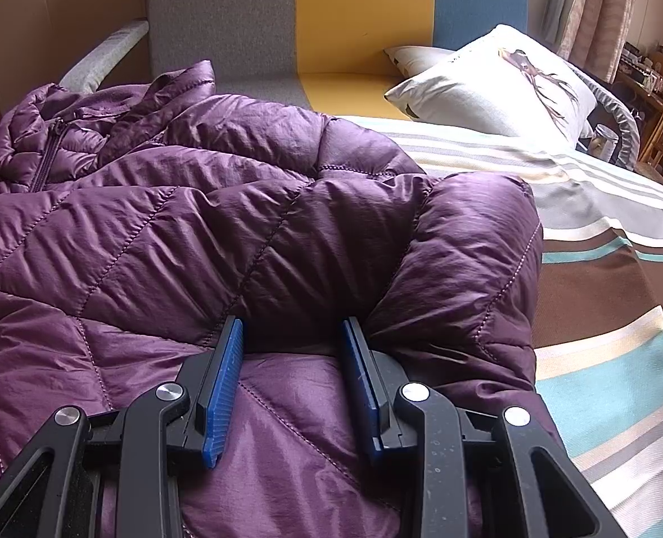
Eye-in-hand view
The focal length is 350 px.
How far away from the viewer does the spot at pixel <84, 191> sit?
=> about 14.6 cm
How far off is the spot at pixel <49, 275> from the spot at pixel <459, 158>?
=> about 28.1 cm
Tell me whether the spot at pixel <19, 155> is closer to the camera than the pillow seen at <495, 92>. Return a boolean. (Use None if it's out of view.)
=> true
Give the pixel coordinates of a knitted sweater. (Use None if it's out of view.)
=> None
